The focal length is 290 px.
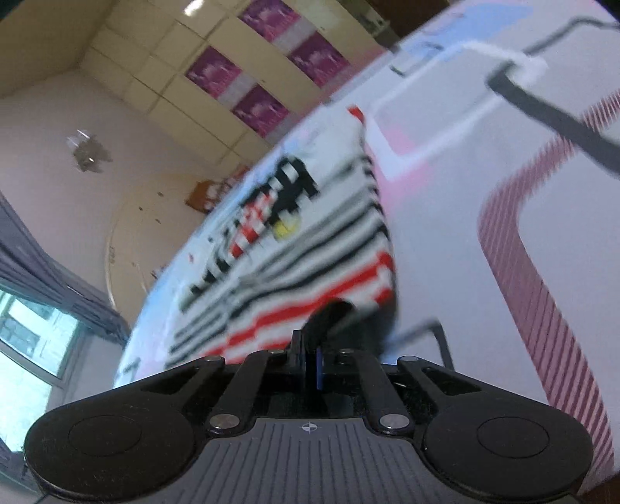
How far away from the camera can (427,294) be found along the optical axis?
19.0 centimetres

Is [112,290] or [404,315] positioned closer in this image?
[404,315]

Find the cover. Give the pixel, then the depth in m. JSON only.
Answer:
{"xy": [484, 271], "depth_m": 0.163}

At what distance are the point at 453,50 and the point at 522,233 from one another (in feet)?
1.395

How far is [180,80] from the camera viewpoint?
2120 millimetres

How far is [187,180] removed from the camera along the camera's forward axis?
227.5cm

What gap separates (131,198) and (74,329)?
3.368ft

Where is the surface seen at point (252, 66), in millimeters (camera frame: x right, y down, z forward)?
(-538, -1842, 2139)

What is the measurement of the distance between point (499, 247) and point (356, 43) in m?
2.794

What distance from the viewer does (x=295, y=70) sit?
86.88 inches

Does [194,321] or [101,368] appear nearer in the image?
[194,321]

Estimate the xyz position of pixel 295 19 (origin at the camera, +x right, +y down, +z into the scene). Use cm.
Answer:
(-14.7, -220.5, 185.2)

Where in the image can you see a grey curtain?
(48, 282)

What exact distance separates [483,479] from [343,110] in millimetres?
638

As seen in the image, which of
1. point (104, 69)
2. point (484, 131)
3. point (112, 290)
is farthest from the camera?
point (104, 69)

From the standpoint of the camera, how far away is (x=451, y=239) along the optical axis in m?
0.197

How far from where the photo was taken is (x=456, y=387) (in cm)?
7.1

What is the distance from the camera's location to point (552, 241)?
131 mm

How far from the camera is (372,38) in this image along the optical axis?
201.3cm
